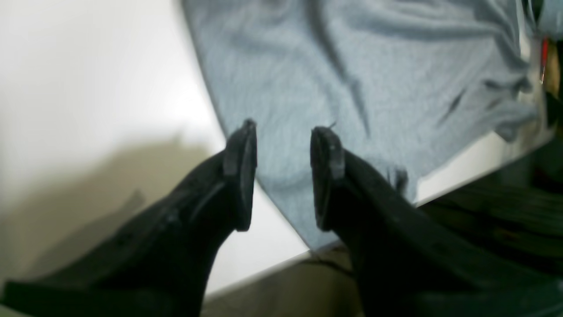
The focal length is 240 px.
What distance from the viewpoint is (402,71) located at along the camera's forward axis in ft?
1.003

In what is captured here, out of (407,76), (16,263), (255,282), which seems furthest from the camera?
(407,76)

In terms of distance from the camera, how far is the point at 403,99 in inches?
12.26

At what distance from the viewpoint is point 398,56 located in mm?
299

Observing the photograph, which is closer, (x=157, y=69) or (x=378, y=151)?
(x=157, y=69)

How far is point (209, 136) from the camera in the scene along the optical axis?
0.187 m

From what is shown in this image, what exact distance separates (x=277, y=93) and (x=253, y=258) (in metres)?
0.151

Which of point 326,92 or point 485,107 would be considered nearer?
point 326,92

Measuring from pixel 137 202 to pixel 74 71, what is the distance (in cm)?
9.0

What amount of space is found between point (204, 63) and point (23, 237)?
159mm

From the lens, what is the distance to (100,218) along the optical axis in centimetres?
15.8

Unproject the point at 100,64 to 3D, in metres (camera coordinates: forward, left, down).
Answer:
(0.150, 0.118, -0.061)

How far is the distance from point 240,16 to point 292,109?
0.088 m

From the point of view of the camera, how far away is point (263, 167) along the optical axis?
0.215 metres

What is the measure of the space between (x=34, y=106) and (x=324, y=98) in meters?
0.218

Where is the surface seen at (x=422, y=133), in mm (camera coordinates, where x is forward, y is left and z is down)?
(337, -193, -39)

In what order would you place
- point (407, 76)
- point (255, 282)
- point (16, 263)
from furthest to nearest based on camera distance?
1. point (407, 76)
2. point (255, 282)
3. point (16, 263)

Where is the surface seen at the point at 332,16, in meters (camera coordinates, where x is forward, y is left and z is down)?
(0.240, -0.046, -0.145)

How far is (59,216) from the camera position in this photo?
5.79 inches

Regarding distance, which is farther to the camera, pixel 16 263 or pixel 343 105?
pixel 343 105

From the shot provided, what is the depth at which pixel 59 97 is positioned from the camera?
14.1cm

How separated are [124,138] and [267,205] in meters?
0.122

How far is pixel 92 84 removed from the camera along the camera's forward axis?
149 millimetres
